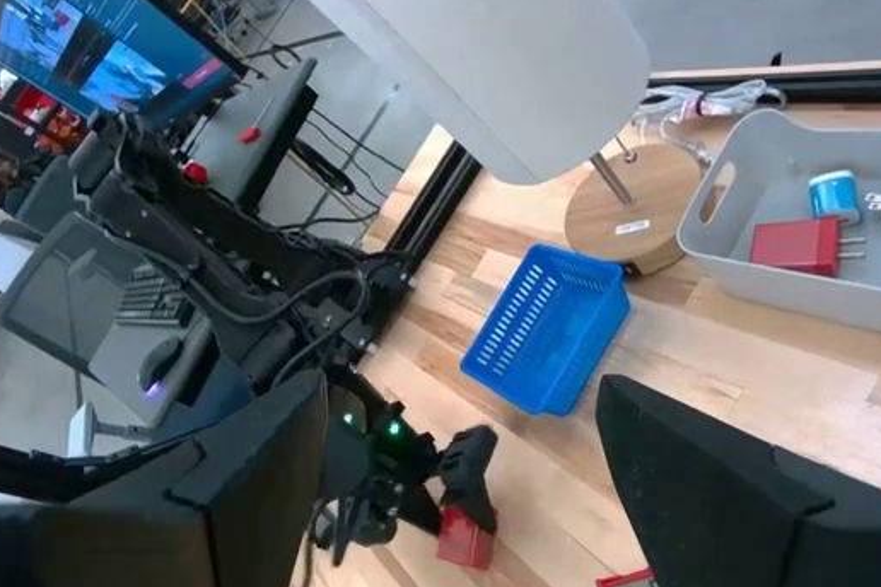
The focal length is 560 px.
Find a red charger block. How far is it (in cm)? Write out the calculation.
Position in the image: (466, 543)
Opposite edges: (440, 534), (493, 542)
Apparent span = sqrt((493 - 440)^2 + (542 - 534)^2) = 54 px
Actual span ≈ 4.9 cm
Distance from the camera = focal length * actual span / apparent span = 560 * 4.9 / 54 = 50.8 cm
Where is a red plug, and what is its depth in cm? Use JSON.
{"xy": [796, 246], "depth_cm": 42.2}
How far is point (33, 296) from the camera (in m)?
1.821
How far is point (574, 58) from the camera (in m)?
0.374
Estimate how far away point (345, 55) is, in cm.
337.1
